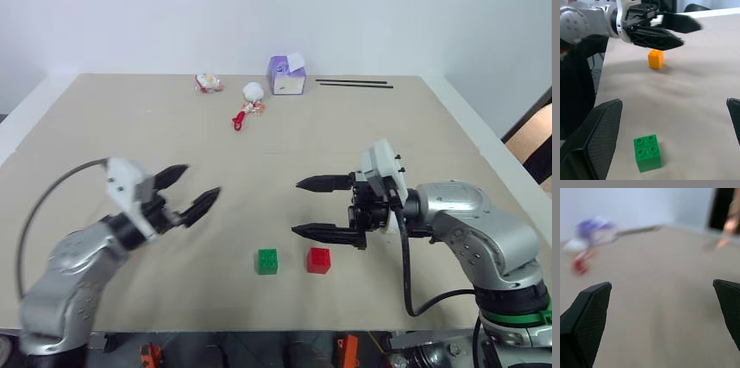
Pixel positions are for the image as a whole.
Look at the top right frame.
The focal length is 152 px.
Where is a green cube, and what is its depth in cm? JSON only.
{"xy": [647, 152], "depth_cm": 18.4}
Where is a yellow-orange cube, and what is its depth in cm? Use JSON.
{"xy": [655, 59], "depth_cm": 36.4}
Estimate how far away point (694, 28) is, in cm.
26.2
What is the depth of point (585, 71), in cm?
83.9
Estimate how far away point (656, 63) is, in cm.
37.3
